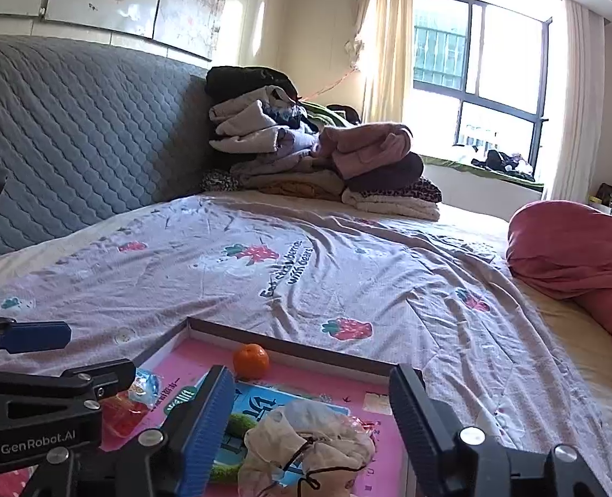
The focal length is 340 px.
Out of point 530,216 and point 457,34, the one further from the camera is point 457,34.
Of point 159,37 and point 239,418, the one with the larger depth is point 159,37.
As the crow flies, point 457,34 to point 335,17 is 139 cm.
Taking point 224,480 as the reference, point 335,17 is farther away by 223 cm.
